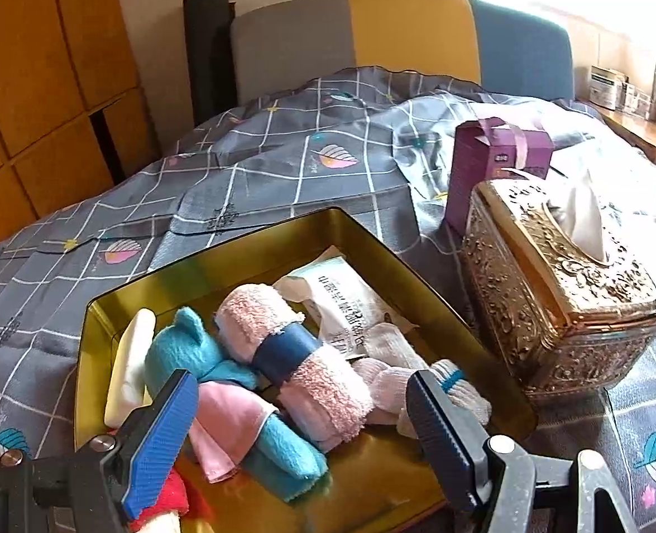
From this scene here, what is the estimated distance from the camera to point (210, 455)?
0.183m

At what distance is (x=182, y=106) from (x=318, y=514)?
1487 mm

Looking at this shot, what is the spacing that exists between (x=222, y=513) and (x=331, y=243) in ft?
0.897

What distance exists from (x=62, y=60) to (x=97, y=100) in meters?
0.225

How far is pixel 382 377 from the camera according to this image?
21.6 cm

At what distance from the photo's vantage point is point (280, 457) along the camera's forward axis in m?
0.173

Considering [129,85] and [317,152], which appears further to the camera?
[129,85]

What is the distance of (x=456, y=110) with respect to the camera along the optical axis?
680 mm

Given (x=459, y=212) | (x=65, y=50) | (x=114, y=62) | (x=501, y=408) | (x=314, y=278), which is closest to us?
(x=501, y=408)

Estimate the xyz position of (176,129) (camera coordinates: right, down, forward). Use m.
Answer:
(-0.647, -0.606, 1.308)

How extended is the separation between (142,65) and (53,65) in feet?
1.685

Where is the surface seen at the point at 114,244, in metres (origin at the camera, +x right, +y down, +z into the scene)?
(-0.320, -0.037, 0.444)

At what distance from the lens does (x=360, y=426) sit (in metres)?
0.195

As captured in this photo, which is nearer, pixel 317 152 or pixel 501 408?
pixel 501 408

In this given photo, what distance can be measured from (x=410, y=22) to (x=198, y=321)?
1.037m

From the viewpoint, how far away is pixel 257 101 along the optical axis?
931 millimetres

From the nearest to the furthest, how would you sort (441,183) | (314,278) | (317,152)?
(314,278) < (441,183) < (317,152)

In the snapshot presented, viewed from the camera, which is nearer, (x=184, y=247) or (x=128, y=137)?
(x=184, y=247)

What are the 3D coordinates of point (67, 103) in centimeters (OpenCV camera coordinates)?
(-80.3, -53.1, 75.8)

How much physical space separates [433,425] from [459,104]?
822 millimetres

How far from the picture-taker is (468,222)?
298 mm

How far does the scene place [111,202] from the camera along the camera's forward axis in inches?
22.15

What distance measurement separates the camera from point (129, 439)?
0.226 ft
